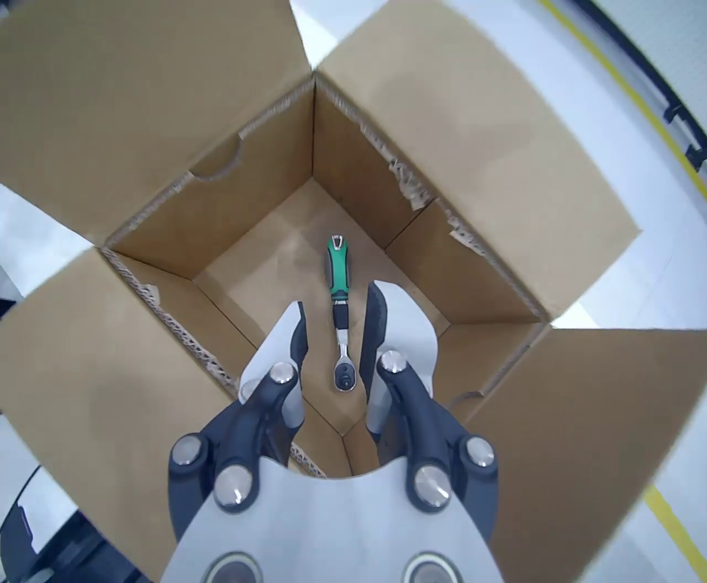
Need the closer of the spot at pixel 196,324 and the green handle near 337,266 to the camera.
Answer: The spot at pixel 196,324
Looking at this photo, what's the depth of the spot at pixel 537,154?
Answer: 22.0 centimetres
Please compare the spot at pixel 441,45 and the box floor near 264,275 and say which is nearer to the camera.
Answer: The spot at pixel 441,45
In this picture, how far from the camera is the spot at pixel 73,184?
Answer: 15.5 centimetres
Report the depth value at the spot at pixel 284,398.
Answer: 7.9 centimetres
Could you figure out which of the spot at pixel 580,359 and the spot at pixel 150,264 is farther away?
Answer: The spot at pixel 150,264
